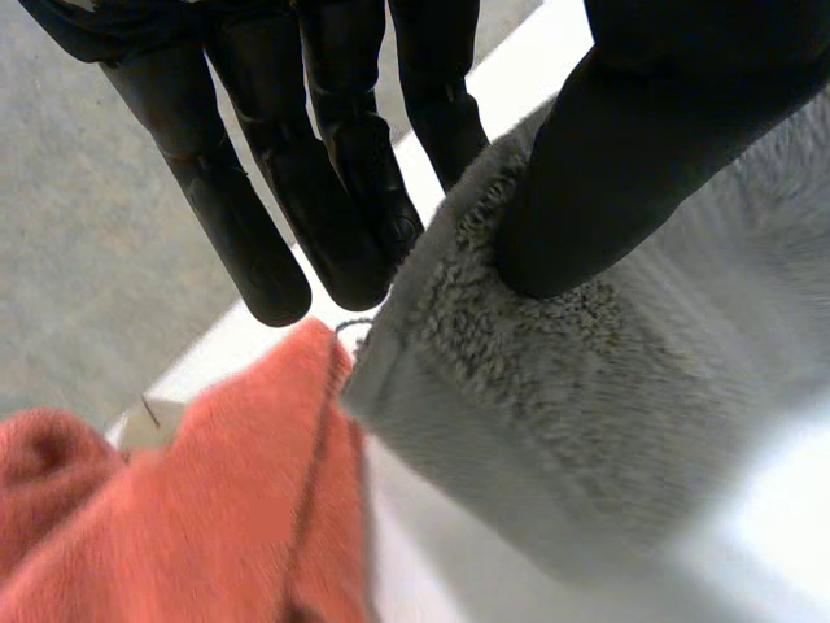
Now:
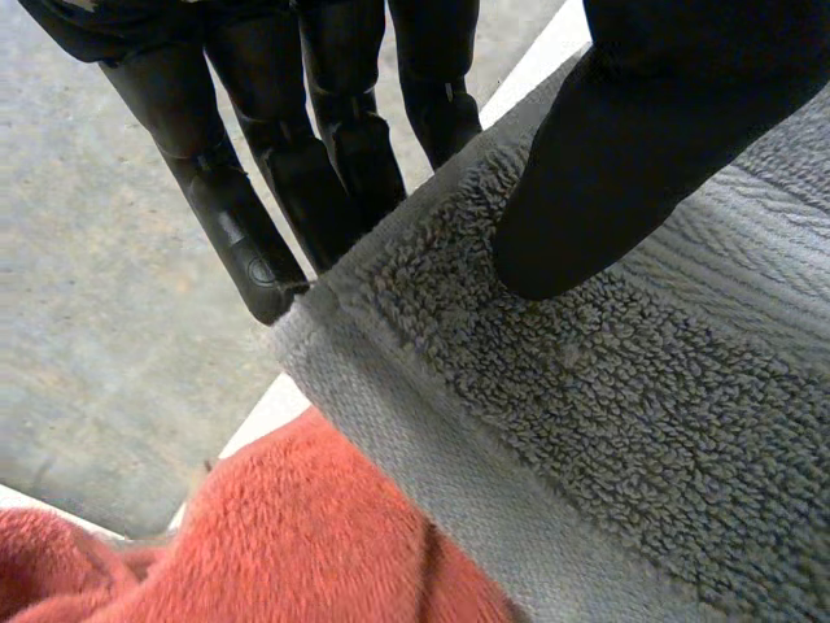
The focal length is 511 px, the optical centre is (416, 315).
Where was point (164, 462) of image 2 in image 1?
[88, 399]
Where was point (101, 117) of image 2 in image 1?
[68, 90]
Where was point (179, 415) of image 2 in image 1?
[108, 360]
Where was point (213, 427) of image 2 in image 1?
[137, 373]
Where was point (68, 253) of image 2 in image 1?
[21, 206]
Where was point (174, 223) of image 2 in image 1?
[124, 195]
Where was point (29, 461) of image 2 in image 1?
out of view
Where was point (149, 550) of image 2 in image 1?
[130, 447]
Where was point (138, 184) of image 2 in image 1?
[94, 155]
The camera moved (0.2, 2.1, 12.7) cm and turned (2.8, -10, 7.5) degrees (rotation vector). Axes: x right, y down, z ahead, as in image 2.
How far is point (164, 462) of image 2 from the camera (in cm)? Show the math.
Match in image 1: (88, 399)
Lens distortion: small
Without the rotation = (88, 399) rotated by (-2.8, 10, -7.5) degrees = (213, 450)
Disparity in x = 213 - 164 = 49 px
Pixels from centre = 213 - 416 = -203 px
Depth = (focal length × move right - pixels from centre × move ahead) / disparity = (511 × 0.2 - (-203) × 12.7) / 49 = (102.2 - (-2578.1)) / 49 = 2680.3 / 49 = 54.7 cm
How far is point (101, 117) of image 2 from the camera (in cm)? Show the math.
Match in image 1: (68, 90)
Lens distortion: small
Without the rotation = (68, 90) rotated by (-2.8, 10, -7.5) degrees = (169, 175)
Disparity in x = 169 - 101 = 68 px
Pixels from centre = 169 - 416 = -247 px
Depth = (focal length × move right - pixels from centre × move ahead) / disparity = (511 × 0.2 - (-247) × 12.7) / 68 = (102.2 - (-3136.9)) / 68 = 3239.1 / 68 = 47.6 cm
